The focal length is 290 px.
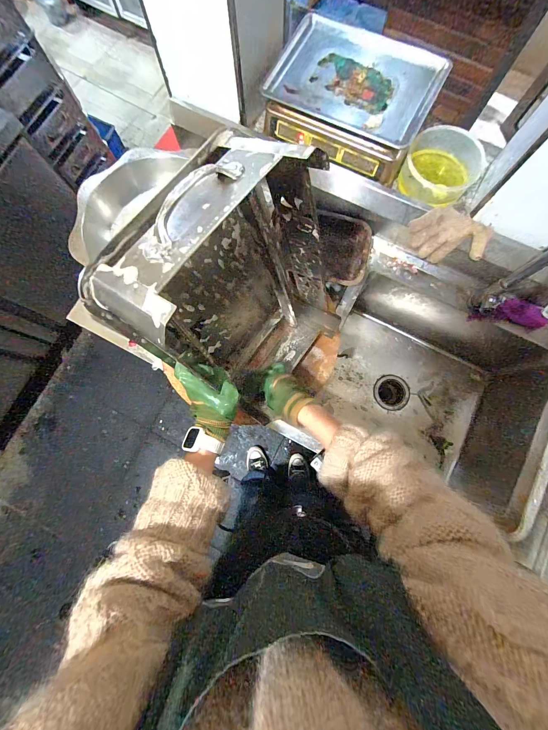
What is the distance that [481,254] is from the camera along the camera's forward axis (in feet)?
2.010

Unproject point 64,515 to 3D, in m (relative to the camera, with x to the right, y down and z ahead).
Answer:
(-1.063, 0.765, 1.462)

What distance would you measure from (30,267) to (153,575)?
49.59 inches

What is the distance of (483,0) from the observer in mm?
1007

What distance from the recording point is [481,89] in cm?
114.7

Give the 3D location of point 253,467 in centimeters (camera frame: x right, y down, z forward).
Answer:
(-8.9, 45.6, 128.2)

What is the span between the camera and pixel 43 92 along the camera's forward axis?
3.123 ft

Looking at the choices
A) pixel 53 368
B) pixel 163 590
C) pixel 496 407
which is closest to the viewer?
pixel 163 590

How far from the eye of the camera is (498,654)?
0.623ft

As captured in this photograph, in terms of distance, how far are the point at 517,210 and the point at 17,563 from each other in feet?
7.351

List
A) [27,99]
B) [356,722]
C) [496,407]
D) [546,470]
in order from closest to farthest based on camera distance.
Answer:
[356,722], [546,470], [496,407], [27,99]

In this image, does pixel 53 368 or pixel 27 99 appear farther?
pixel 53 368

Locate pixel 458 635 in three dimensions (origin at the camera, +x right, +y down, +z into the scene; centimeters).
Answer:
(13.1, 19.1, 20.6)

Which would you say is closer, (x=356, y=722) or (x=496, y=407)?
(x=356, y=722)

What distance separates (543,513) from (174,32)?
1276 millimetres

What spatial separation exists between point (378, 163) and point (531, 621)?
2.431 ft

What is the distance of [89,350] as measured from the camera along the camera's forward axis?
146.8 cm

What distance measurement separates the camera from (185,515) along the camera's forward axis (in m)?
0.378

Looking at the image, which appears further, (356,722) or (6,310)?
(6,310)

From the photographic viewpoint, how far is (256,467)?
4.174 ft

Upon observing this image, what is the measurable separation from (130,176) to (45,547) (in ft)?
5.676

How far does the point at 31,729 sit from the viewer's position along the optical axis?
17.8 centimetres

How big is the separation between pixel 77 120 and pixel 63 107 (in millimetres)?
55
